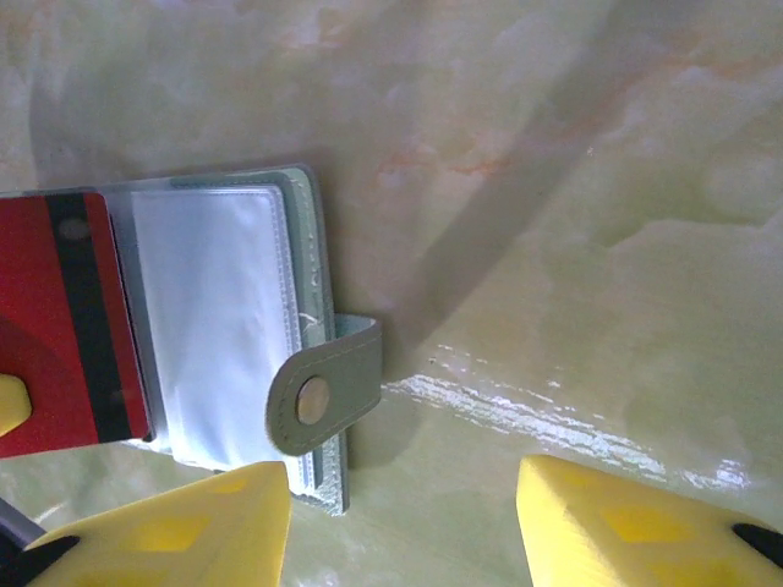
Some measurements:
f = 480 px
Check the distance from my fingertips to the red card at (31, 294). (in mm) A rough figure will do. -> 138
